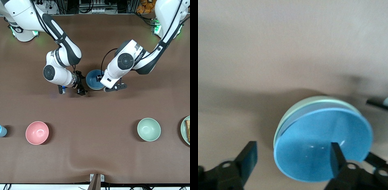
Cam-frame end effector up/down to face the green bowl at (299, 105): up
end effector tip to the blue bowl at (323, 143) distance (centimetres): 11.3
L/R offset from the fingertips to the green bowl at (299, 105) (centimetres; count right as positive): 0.4
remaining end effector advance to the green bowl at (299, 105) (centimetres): 4.9
